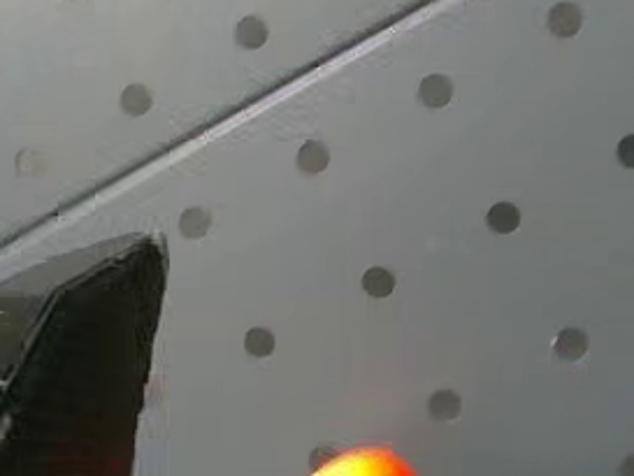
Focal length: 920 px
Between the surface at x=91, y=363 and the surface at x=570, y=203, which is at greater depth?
The surface at x=570, y=203 is the more distant one.
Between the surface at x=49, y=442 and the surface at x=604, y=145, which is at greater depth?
The surface at x=604, y=145 is the more distant one.
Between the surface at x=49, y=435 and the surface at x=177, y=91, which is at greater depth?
The surface at x=177, y=91 is the more distant one.
